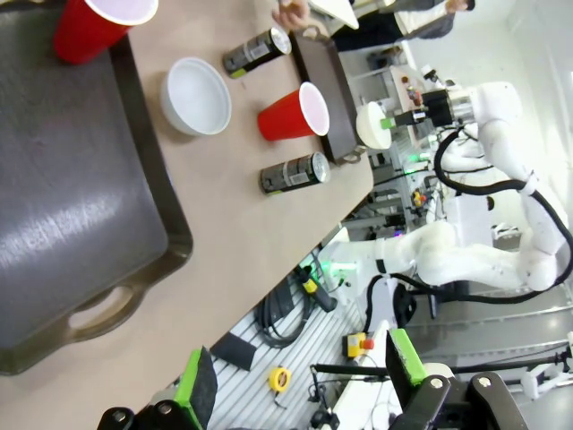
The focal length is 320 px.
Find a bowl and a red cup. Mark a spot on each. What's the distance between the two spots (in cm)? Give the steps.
Bowl: pixel (195, 98), depth ≈ 44.7 cm
Red cup: pixel (299, 116), depth ≈ 52.0 cm
Offset across the image ≈ 15.7 cm
Depth offset = 52.0 - 44.7 = 7.3 cm
Distance = √(offset across the image² + depth offset²) = √(15.7² + 7.3²) = 17.3 cm
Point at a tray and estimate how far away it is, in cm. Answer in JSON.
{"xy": [92, 219], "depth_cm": 30.4}
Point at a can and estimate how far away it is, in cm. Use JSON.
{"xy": [271, 44], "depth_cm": 45.9}
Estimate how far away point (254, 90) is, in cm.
58.9
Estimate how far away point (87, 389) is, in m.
0.262
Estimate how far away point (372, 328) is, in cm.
124.8
